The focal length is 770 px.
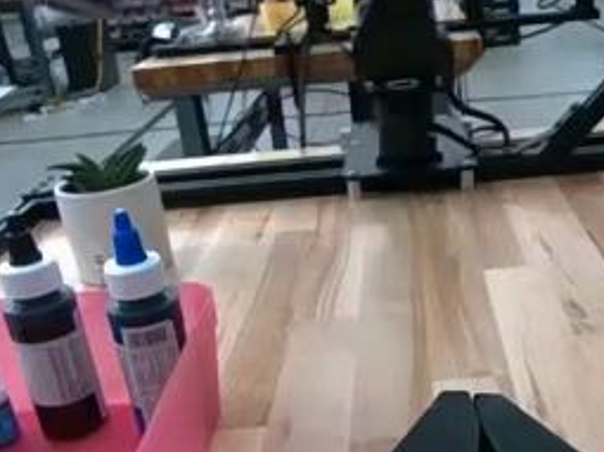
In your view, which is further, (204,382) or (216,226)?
(216,226)

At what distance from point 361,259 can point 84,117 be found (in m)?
3.93

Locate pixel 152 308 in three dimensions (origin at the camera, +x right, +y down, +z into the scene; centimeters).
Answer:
(-7.2, 4.1, 38.9)

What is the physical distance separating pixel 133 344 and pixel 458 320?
212mm

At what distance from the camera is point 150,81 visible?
1894 millimetres

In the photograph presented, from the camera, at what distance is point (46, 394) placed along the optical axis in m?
0.42

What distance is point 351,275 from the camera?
0.59 metres

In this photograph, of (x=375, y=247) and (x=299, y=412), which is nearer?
(x=299, y=412)

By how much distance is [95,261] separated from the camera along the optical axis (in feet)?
2.06

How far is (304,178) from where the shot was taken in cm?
78.7

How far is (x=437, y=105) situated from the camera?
2.642ft

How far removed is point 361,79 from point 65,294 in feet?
1.25

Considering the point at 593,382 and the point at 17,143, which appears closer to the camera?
the point at 593,382

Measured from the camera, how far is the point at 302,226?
71.0 cm

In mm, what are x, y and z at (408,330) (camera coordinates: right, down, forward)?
(70, 68, 494)

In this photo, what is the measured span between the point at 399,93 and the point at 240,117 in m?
1.47

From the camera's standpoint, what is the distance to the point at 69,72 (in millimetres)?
4489
